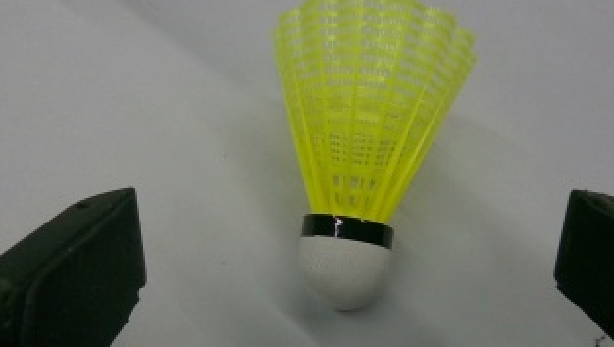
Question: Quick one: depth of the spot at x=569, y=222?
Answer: 3.4 in

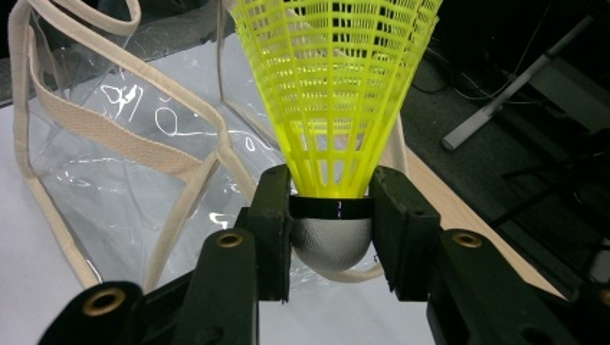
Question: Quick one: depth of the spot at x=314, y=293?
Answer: 12.6 in

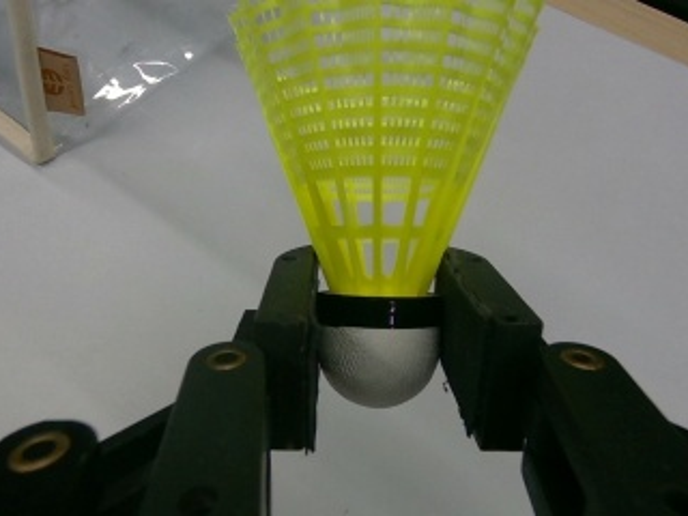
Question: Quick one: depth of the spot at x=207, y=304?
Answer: 8.6 in

